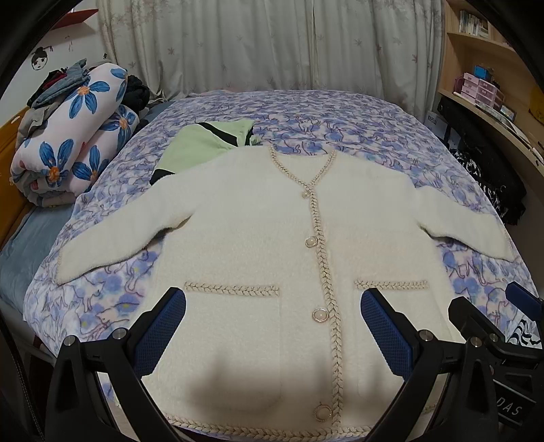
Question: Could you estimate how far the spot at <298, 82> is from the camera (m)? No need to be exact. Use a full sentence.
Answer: The spot at <298, 82> has a depth from the camera of 1.14 m.

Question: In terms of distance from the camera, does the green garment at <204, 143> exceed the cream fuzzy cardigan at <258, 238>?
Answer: Yes.

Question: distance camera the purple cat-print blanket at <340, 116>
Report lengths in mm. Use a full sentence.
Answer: The purple cat-print blanket at <340, 116> sits 759 mm from the camera.

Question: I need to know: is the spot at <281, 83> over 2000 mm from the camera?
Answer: No.

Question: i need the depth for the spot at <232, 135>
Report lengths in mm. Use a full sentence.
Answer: The depth of the spot at <232, 135> is 587 mm.

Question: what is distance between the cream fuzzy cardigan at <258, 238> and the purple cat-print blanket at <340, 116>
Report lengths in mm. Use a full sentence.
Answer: The distance from the cream fuzzy cardigan at <258, 238> to the purple cat-print blanket at <340, 116> is 707 mm.

